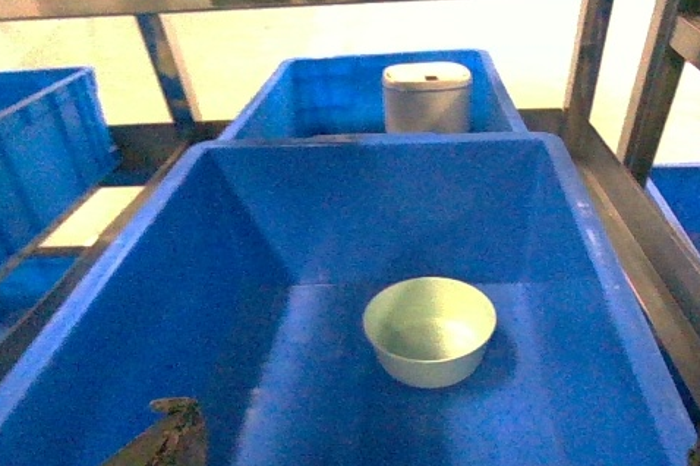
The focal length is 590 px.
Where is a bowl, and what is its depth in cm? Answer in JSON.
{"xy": [428, 331], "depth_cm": 59.1}
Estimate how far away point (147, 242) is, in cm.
45.3
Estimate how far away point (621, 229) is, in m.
0.781
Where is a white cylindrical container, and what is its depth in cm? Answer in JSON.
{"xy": [426, 93], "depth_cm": 84.6}
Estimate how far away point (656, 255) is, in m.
0.706
